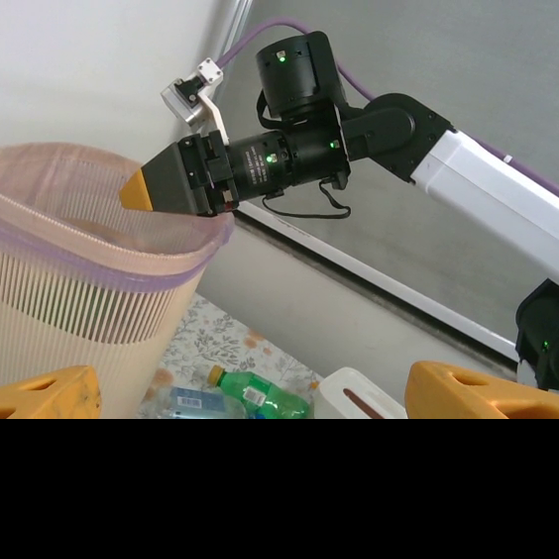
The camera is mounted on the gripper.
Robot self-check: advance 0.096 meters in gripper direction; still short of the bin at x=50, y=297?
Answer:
Yes.
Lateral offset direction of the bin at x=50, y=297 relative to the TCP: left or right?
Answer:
The answer is left.
